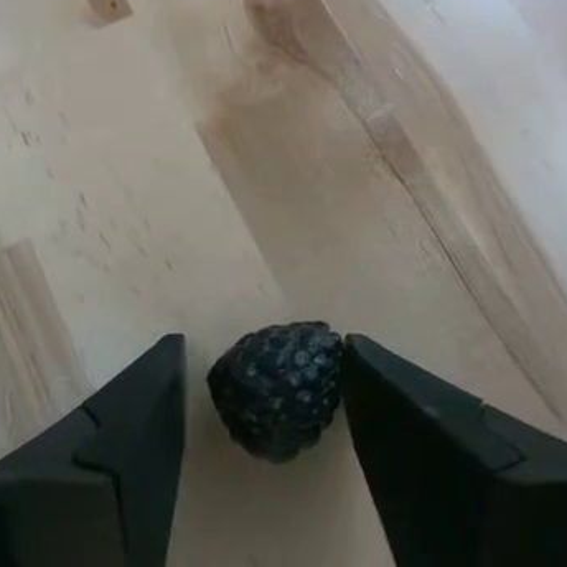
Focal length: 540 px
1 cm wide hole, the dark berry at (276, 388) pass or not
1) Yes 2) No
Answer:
2
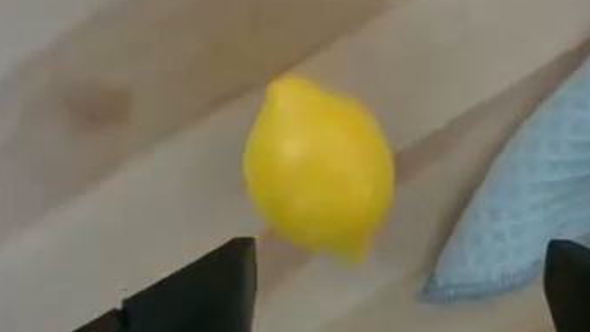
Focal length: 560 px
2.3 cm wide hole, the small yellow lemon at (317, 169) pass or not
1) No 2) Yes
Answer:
1
